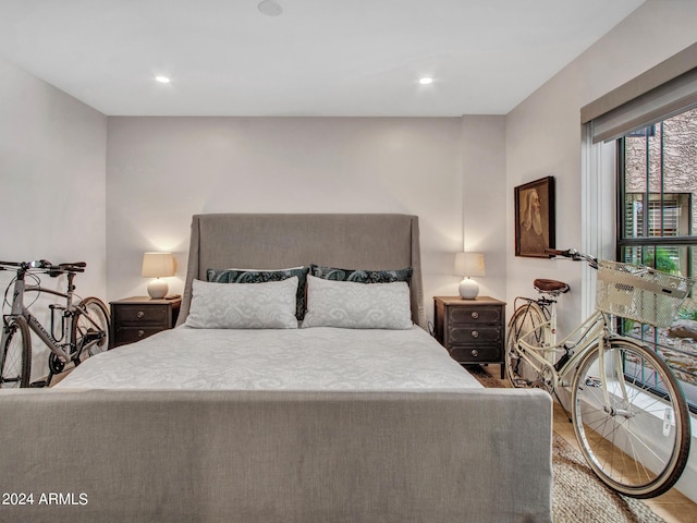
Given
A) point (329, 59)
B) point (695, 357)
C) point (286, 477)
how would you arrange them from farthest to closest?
point (329, 59) → point (695, 357) → point (286, 477)

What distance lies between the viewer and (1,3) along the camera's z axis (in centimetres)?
207

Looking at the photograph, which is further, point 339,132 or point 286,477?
point 339,132

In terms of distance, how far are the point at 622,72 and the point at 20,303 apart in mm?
4137

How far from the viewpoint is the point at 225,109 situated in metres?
3.60

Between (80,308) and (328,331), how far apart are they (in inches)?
87.9

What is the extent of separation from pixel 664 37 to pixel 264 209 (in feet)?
10.4

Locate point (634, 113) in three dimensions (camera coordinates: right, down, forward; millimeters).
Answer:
(1629, -841, 2141)

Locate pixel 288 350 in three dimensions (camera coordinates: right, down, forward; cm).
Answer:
(-36, 52, 221)

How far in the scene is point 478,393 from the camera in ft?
4.24

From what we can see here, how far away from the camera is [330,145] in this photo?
12.5 feet

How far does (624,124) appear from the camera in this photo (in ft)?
7.27

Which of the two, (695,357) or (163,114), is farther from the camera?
(163,114)

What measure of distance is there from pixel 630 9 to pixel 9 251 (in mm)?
4311

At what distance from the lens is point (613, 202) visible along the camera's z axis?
253 centimetres

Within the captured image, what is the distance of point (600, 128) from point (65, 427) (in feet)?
10.5

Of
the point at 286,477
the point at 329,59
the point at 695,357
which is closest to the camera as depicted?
the point at 286,477

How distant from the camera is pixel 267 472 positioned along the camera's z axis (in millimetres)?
1271

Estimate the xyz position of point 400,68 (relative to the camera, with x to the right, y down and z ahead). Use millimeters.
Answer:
(384, -1436, 2789)

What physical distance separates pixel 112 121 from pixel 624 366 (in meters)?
4.86

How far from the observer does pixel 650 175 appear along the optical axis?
2.25m

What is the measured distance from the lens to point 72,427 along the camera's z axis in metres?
1.27

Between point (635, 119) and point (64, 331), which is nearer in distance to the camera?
point (635, 119)
